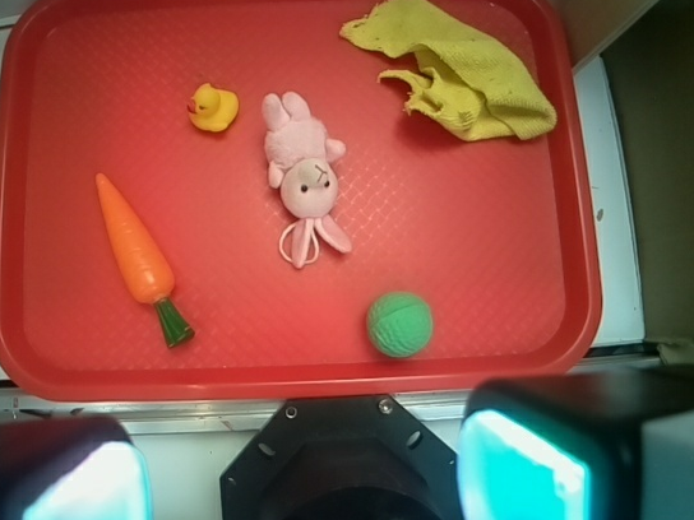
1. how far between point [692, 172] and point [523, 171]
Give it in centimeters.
Just about 10.5 centimetres.
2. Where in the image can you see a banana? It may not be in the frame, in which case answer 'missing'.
missing
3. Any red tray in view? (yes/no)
Yes
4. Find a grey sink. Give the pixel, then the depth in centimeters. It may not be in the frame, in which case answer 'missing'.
missing
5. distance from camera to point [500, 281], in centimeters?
Somewhere near 29.1 centimetres.
